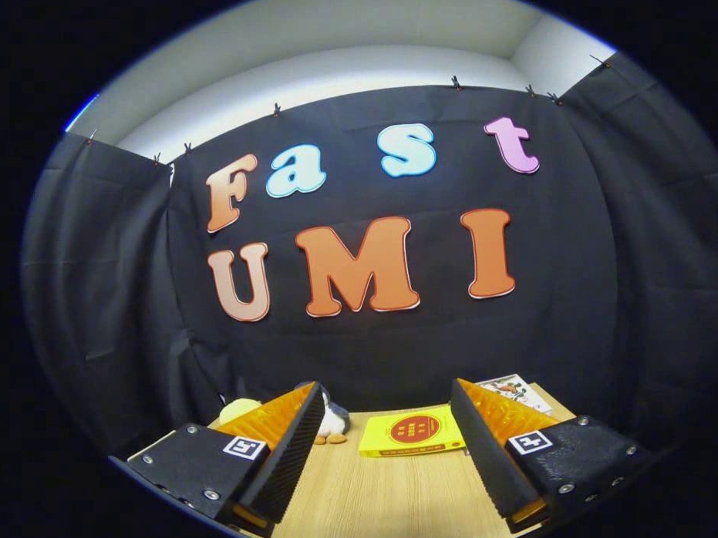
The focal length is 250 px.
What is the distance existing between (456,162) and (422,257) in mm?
388

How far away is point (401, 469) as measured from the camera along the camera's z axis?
40.0 centimetres

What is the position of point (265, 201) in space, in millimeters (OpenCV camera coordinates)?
(-352, -289, 872)

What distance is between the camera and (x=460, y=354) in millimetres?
714

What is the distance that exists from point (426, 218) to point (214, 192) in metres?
0.900

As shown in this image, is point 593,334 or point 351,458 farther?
point 593,334

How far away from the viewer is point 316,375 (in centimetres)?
82.5

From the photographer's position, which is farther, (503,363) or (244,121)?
(244,121)

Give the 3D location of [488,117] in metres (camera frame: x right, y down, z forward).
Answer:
(0.455, -0.663, 0.687)

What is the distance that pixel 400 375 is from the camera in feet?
2.473

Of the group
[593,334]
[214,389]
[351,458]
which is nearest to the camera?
[351,458]

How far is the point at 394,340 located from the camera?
0.761 m

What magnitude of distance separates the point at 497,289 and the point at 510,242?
0.582 feet

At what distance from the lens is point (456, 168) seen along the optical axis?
0.722 meters

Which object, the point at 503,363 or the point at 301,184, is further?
the point at 301,184

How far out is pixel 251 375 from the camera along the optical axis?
0.923m

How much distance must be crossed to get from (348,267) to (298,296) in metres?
0.213

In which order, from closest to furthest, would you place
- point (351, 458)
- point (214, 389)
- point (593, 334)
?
1. point (351, 458)
2. point (593, 334)
3. point (214, 389)

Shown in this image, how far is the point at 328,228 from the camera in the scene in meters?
0.808

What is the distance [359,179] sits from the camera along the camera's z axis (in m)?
0.790

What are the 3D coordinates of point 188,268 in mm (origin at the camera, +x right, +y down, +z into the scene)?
(-784, -15, 970)

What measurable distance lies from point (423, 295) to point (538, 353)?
488 millimetres

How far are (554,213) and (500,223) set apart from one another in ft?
0.731
